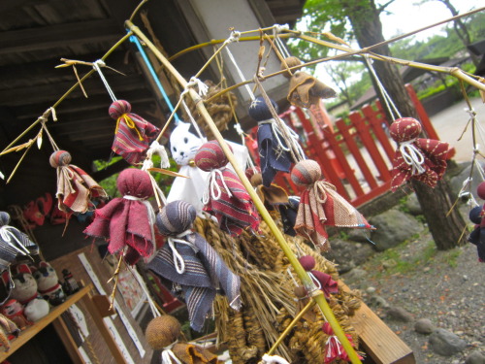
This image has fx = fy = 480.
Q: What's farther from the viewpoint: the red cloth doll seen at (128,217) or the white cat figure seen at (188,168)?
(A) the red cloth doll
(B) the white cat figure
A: (B)
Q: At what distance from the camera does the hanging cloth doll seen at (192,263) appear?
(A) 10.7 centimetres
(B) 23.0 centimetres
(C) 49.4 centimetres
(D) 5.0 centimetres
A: (C)
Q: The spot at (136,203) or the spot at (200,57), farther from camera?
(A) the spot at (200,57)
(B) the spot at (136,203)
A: (A)
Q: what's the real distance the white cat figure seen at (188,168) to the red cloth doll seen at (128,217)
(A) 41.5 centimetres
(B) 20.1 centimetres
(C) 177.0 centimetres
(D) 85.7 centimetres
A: (B)
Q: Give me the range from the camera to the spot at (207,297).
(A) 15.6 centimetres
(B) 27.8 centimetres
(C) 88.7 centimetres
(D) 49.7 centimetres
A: (D)
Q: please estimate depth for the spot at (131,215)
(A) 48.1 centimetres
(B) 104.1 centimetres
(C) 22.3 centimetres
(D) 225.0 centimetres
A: (A)
